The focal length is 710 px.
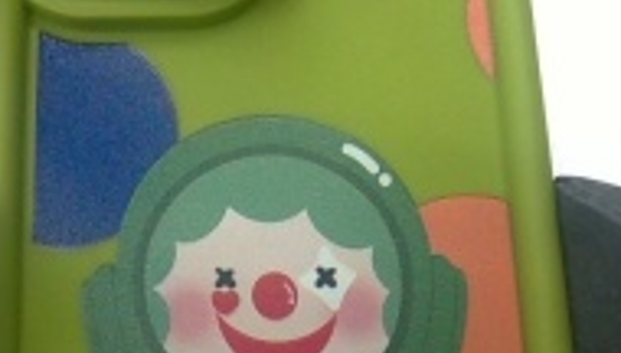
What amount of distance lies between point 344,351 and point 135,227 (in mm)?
29

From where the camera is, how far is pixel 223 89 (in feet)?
0.295

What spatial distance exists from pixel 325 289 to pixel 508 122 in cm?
3.1

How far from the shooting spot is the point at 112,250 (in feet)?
0.270

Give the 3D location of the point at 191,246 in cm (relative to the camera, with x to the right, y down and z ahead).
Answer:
(-1.4, 0.8, 8.3)

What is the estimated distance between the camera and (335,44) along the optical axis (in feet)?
0.304

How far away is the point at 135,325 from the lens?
0.080m

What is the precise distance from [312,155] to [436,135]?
0.051 ft

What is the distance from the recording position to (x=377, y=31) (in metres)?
0.094

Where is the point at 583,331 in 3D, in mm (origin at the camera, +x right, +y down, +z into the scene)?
(31, 18, 85)

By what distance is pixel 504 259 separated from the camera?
3.43 inches

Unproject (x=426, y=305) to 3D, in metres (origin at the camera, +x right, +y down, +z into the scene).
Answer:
(0.013, 0.015, 0.084)

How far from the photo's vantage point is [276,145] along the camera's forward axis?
0.290 feet

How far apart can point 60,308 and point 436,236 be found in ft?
0.149

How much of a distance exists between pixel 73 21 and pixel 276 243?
0.127 feet

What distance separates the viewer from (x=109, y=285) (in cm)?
8.1

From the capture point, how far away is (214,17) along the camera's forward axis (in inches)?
3.58
